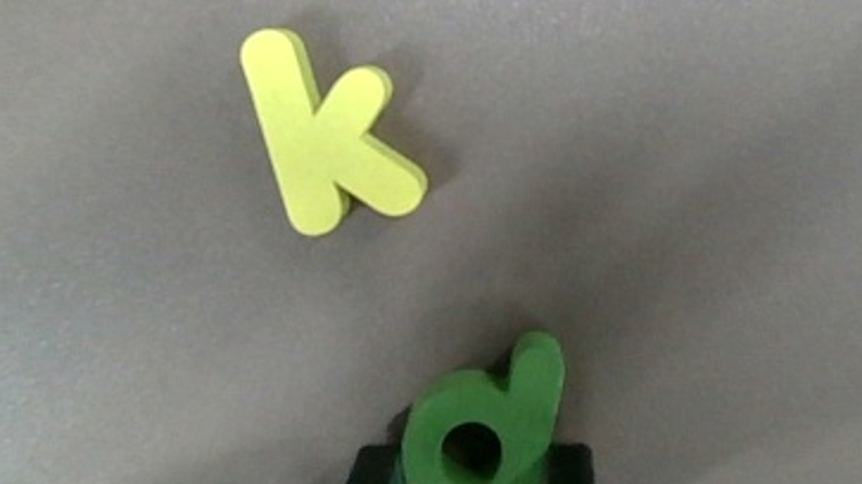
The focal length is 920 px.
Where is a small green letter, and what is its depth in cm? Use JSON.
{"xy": [478, 430], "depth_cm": 15.6}
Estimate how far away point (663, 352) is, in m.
0.16
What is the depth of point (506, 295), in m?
0.15
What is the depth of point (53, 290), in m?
0.15
